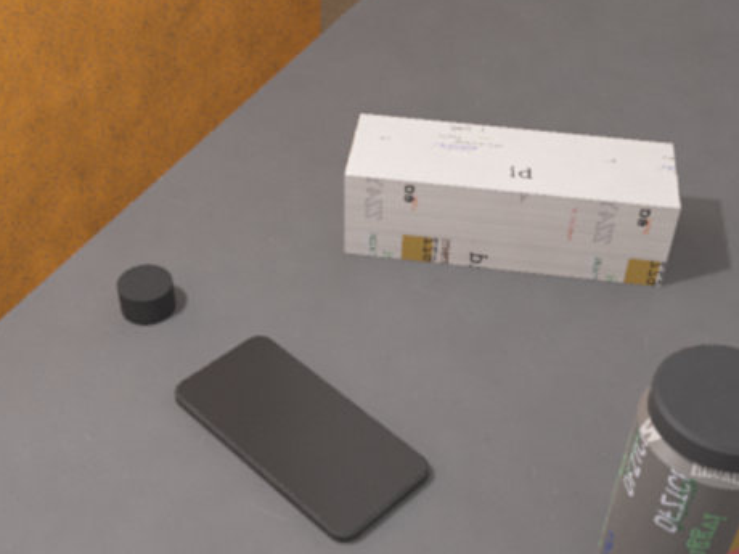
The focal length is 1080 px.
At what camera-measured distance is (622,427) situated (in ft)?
2.015

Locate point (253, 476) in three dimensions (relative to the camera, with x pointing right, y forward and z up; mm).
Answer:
(-63, 583, -108)

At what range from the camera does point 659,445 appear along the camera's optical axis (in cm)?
44.6

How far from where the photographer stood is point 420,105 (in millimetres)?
860

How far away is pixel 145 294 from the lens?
65.8 centimetres

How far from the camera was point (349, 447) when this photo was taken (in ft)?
1.933

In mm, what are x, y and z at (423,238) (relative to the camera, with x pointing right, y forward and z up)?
(35, 705, 25)

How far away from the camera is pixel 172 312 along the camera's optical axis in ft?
2.215

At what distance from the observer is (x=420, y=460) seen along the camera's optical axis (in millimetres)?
583

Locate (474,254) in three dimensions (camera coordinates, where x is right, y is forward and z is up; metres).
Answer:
(0.069, 0.708, 0.015)

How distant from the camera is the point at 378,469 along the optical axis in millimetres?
578

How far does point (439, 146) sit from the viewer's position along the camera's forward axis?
70.3 centimetres
